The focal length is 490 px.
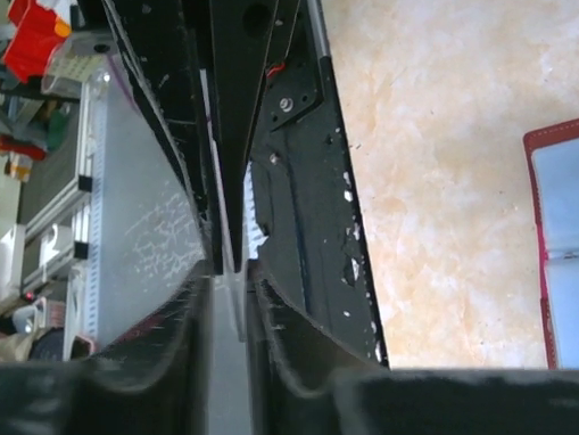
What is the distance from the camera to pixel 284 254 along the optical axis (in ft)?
1.478

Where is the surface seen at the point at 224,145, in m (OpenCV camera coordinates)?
(-0.018, -0.020, 0.136)

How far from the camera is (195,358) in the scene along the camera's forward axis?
86mm

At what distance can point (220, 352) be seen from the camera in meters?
0.488

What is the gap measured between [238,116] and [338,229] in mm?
291

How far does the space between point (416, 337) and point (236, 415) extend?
0.199 metres

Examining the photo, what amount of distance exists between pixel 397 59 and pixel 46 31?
25.24 inches

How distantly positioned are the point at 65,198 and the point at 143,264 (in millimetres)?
293

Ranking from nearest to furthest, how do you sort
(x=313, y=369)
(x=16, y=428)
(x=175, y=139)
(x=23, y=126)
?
1. (x=16, y=428)
2. (x=313, y=369)
3. (x=175, y=139)
4. (x=23, y=126)

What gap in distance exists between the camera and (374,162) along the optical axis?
1.331ft

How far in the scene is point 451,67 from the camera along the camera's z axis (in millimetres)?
370

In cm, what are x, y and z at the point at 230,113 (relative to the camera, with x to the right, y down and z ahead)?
(-1.6, -2.9, 13.3)

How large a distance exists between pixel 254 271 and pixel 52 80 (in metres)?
0.869

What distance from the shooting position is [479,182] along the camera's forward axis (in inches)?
13.39

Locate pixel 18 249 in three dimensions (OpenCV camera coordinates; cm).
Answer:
(-55.6, 6.7, 96.1)

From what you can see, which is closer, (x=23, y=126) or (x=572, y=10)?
(x=572, y=10)

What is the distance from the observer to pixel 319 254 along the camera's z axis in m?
0.426

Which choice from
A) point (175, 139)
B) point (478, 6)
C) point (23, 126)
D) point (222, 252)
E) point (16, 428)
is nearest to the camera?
point (16, 428)

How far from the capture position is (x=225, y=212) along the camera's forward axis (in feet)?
0.474

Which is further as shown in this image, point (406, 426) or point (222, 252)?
point (222, 252)

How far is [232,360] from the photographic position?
0.474m

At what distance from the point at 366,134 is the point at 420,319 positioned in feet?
0.509
